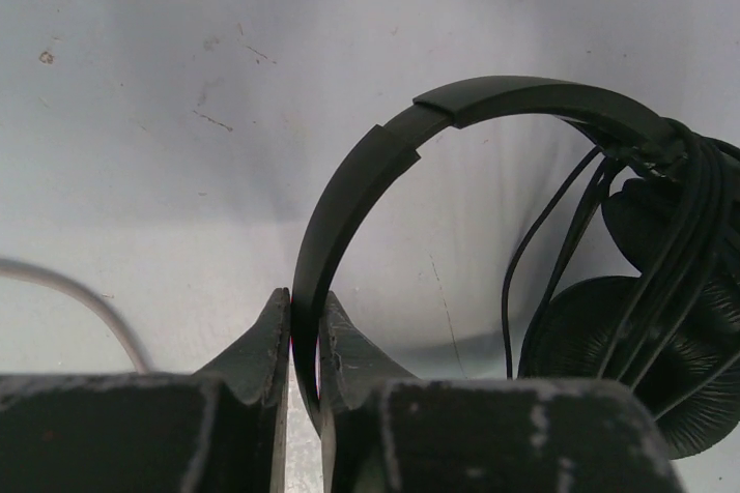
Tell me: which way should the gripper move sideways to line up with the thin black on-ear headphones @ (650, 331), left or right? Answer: right
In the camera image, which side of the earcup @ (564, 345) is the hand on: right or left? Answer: left
